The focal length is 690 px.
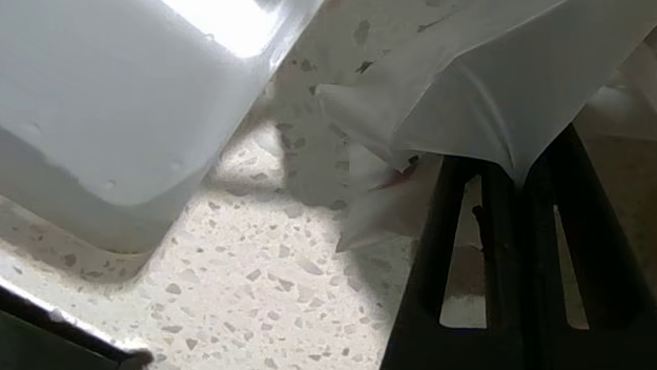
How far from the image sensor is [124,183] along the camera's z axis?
23.2 centimetres

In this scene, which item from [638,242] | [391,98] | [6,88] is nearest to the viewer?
[391,98]

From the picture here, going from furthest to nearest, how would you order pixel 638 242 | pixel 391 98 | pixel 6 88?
pixel 6 88
pixel 638 242
pixel 391 98

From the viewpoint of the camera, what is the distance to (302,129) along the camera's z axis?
0.156 metres

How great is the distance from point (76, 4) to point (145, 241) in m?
0.110

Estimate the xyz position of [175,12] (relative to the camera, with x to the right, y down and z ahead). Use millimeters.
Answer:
(-60, -70, 287)

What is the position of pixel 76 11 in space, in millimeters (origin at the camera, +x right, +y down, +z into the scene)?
(-90, -64, 266)

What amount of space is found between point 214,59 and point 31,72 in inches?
2.68

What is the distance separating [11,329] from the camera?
0.677ft

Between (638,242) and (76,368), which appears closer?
(638,242)

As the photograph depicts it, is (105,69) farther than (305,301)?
Yes

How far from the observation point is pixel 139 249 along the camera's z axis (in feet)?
0.684

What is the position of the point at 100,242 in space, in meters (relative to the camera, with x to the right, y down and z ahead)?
(-0.065, 0.016, 0.215)

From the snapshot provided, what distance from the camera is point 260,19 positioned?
0.277m

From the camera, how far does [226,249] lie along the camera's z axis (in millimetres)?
183

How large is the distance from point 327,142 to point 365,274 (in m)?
0.040

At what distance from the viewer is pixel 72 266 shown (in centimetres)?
20.8

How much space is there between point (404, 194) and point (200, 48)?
0.524ft

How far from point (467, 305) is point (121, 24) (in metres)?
0.175

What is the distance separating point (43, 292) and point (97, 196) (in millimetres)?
32

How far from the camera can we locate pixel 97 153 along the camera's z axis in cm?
23.4

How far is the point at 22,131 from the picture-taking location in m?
0.228
